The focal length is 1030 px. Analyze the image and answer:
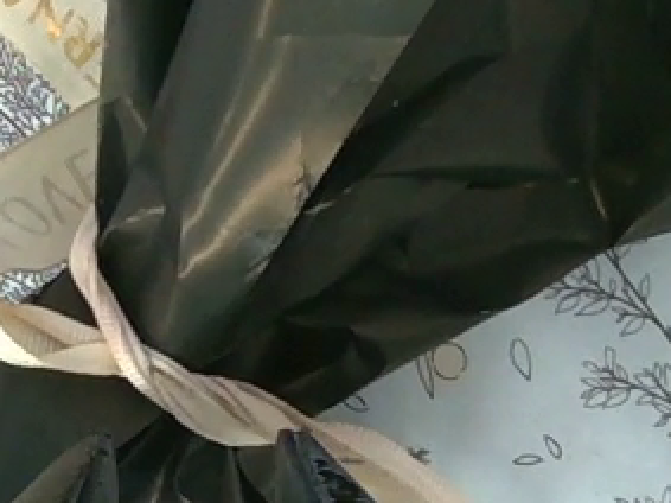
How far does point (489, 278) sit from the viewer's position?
0.496 feet

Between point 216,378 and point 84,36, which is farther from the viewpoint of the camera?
point 84,36

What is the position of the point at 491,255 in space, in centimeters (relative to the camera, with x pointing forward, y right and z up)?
(15.1, 2.2, -0.1)

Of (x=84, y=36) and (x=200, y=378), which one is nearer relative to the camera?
(x=200, y=378)

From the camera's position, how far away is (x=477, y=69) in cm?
13.6

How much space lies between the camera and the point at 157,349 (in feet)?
0.49

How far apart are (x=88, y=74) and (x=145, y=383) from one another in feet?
0.36

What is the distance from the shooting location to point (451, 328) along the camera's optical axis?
0.494ft

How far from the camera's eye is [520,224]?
5.97 inches

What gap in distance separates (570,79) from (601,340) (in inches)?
2.94

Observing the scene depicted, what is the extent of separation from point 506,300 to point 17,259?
0.254ft

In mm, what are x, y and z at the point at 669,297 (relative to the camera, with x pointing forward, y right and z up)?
(201, 61, -9)

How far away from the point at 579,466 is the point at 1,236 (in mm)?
117

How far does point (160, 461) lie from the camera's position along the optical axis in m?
0.15

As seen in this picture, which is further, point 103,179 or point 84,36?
point 84,36

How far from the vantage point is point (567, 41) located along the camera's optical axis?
0.457 feet

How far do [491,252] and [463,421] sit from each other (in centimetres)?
6.7

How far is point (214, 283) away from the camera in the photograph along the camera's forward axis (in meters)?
0.14

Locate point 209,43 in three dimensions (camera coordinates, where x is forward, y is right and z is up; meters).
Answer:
(0.134, -0.017, 0.027)

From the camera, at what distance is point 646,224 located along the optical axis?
0.516 feet

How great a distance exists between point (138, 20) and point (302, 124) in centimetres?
3.2
